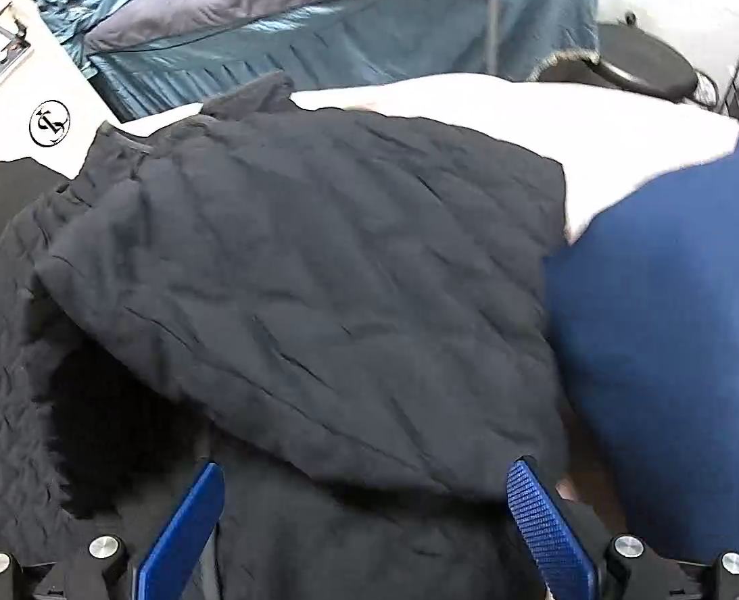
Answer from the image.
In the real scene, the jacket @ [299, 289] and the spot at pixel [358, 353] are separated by 2.9 cm, point to point.
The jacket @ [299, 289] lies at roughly 13.8 cm from the camera.
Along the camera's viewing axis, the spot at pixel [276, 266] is 14.0 cm out.
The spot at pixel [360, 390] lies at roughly 12.5 cm from the camera.
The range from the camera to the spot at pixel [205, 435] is 18.6 cm.
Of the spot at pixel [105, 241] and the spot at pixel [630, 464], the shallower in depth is the spot at pixel [630, 464].
